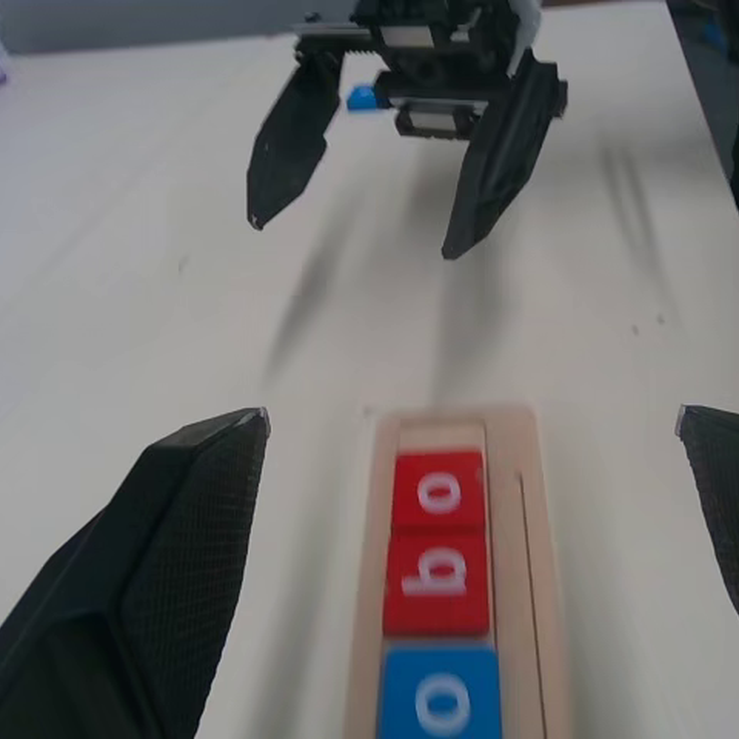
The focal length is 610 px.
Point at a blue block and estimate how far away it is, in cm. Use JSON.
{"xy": [441, 692], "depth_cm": 14.9}
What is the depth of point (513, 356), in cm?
25.9
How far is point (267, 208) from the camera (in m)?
0.25
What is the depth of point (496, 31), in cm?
21.8
